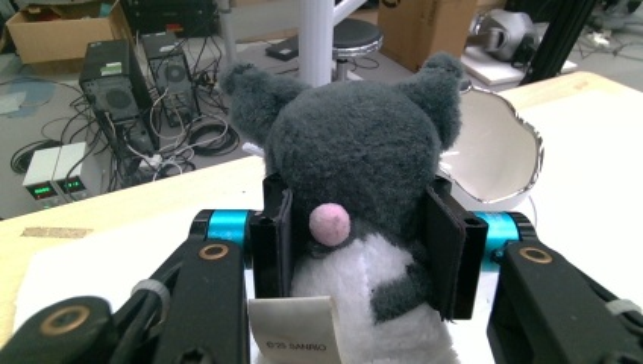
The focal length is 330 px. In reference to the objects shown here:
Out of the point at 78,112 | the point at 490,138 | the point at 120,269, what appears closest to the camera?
the point at 120,269

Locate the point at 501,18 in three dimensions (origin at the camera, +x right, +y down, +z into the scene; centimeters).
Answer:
(113.6, -103.3, 206.5)

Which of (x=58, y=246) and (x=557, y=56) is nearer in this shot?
(x=58, y=246)

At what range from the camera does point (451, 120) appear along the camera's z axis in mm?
97

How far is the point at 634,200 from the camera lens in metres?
0.351

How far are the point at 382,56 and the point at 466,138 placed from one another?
6.886 ft

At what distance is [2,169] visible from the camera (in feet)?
4.566

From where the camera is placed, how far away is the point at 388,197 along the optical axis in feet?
0.279

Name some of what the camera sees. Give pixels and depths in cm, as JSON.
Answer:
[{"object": "plush toy", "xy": [357, 143], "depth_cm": 8.3}]

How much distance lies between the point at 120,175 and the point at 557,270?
148.3cm

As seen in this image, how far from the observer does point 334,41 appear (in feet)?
3.975

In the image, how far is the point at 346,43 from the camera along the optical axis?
3.955ft

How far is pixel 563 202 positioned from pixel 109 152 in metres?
1.565

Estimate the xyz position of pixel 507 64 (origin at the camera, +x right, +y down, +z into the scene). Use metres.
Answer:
(1.171, -0.743, 2.063)

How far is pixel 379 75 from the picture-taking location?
2.039 m

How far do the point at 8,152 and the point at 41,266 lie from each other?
1.683 meters

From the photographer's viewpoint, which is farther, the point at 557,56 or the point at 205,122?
the point at 205,122

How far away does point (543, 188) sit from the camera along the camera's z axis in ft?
1.191
